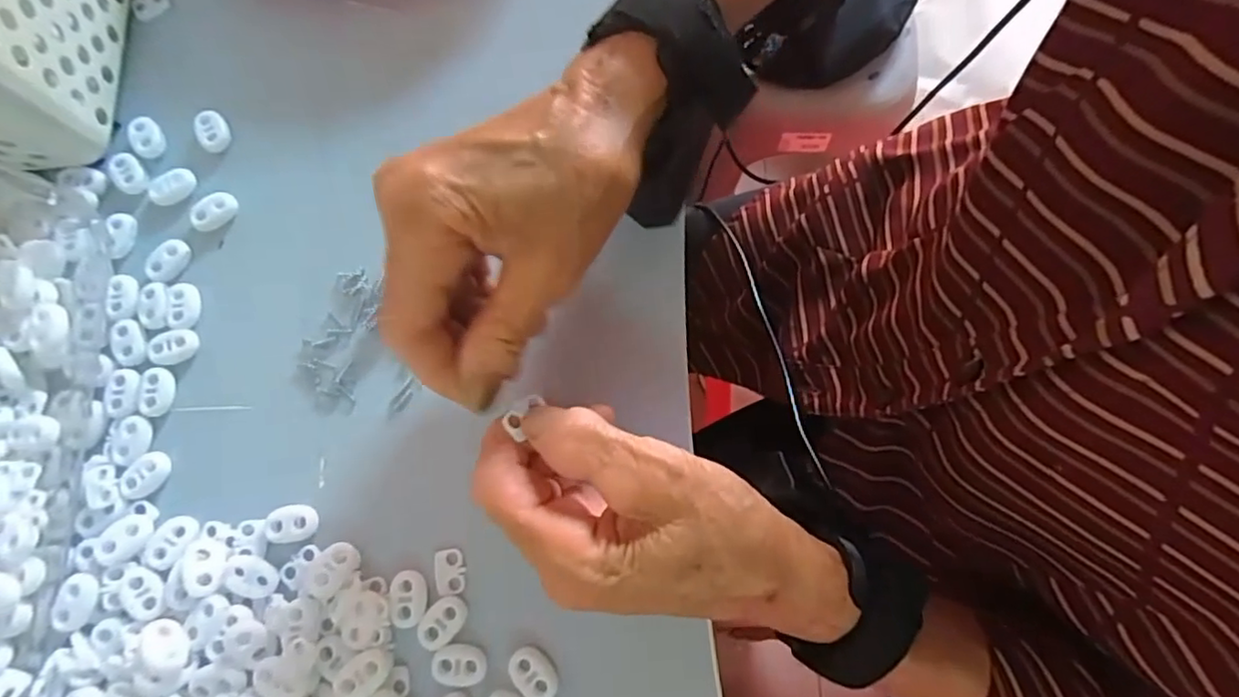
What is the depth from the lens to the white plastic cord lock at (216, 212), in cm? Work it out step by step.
Opposite edges: (189, 212), (237, 212)
Physical size across the line of sight ≈ 2.3 cm
Size in pixels = 237 - 189 = 48 px
Focal length ≈ 630 px
Depth = focal length · physical size / size in pixels = 630 · 2.3 / 48 = 30.2 cm
